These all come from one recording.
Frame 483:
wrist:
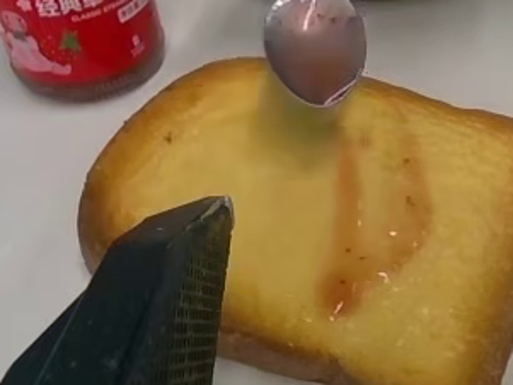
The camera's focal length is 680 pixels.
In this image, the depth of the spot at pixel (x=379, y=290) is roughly 0.172m.
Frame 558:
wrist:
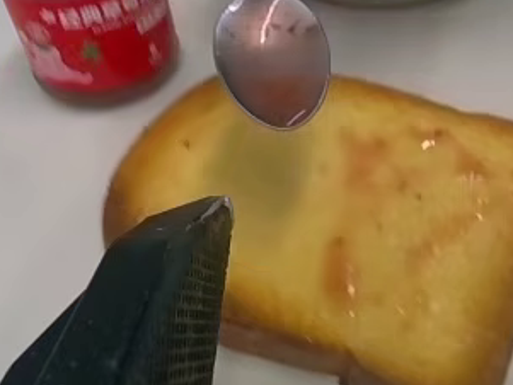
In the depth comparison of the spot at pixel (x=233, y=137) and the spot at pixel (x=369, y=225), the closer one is the spot at pixel (x=369, y=225).
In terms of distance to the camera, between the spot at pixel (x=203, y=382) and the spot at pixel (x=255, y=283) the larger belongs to the spot at pixel (x=255, y=283).
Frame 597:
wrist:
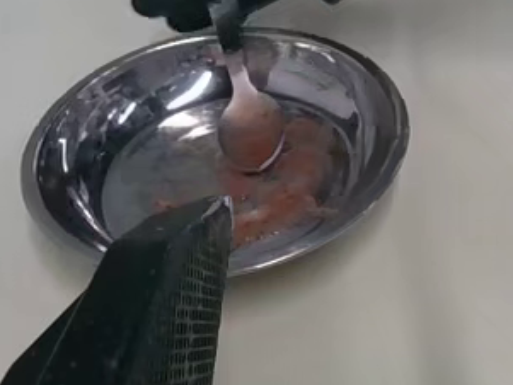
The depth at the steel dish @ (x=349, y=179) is 0.242m.
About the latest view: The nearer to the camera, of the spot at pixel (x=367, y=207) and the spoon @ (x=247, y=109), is the spot at pixel (x=367, y=207).
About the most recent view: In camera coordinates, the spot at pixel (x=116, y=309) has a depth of 0.072m.
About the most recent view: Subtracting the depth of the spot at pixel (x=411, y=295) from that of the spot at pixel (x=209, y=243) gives -0.122m.
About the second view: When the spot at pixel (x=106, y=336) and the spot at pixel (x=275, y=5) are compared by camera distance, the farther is the spot at pixel (x=275, y=5).
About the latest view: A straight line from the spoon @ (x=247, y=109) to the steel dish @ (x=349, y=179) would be 0.052m long.
